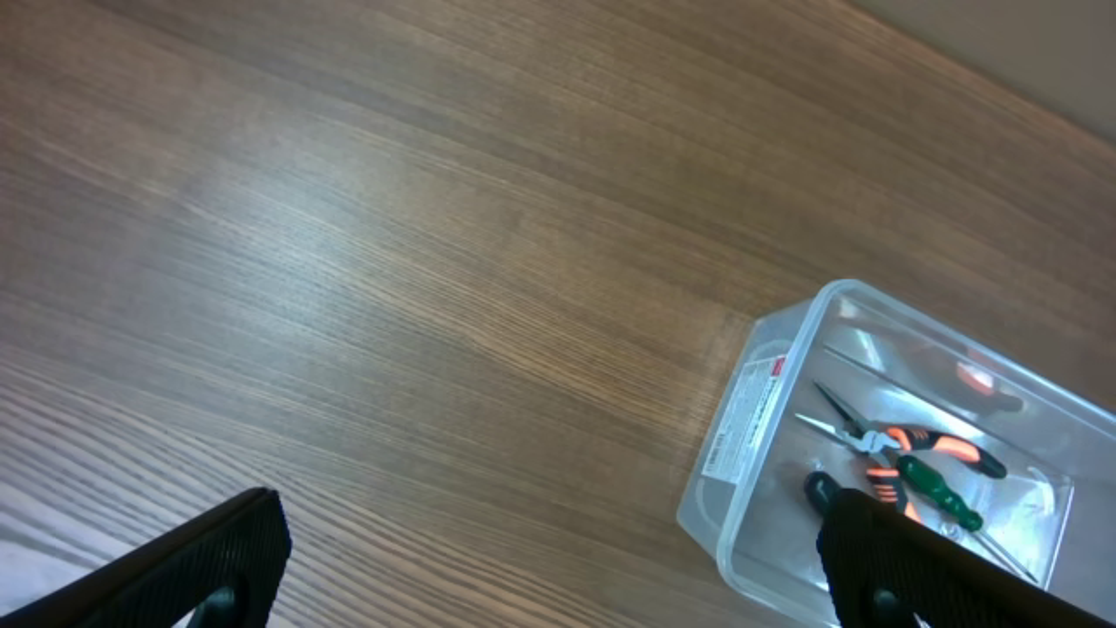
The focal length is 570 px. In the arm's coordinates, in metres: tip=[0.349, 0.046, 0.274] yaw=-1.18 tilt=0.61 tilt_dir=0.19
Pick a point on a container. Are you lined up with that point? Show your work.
Container: pixel (912, 374)
Where the gripper would land if it went straight down: (497, 425)
Error right in the picture: about 0.313 m
Error up in the picture: about 0.040 m
Picture right, in the arm's axes = (cos(yaw), sin(yaw)) = (cos(-1.18), sin(-1.18)) = (0.381, -0.925)
Picture up, in the arm's axes = (-sin(yaw), cos(yaw)) = (0.925, 0.381)
Move = error right * picture right + error up * picture up = 0.313 * (0.381, -0.925) + 0.040 * (0.925, 0.381) = (0.156, -0.274) m
Goal = tip + move = (0.349, 0.046) + (0.156, -0.274) = (0.505, -0.228) m
Length of the move = sqrt(0.156^2 + (-0.274)^2) = 0.315 m
Lined up (within 0.02 m)? 0.315 >= 0.02, so no
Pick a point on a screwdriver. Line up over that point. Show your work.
Screwdriver: pixel (925, 478)
Where the gripper would land if it went straight down: (497, 425)
Error right in the picture: about 0.308 m
Error up in the picture: about -0.036 m
Picture right, in the arm's axes = (cos(yaw), sin(yaw)) = (cos(-1.18), sin(-1.18)) = (0.381, -0.925)
Picture up, in the arm's axes = (-sin(yaw), cos(yaw)) = (0.925, 0.381)
Move = error right * picture right + error up * picture up = 0.308 * (0.381, -0.925) + (-0.036) * (0.925, 0.381) = (0.084, -0.299) m
Goal = tip + move = (0.349, 0.046) + (0.084, -0.299) = (0.433, -0.253) m
Length of the move = sqrt(0.084^2 + (-0.299)^2) = 0.311 m
Lined up already (within 0.02 m)? 0.311 >= 0.02, so no
